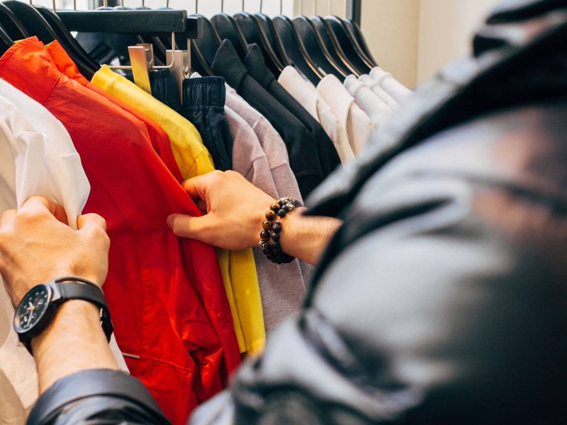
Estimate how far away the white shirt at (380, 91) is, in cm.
130.3
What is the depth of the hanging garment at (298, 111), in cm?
111.2
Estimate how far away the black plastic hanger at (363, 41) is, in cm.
145.3
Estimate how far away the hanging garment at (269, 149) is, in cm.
100.6
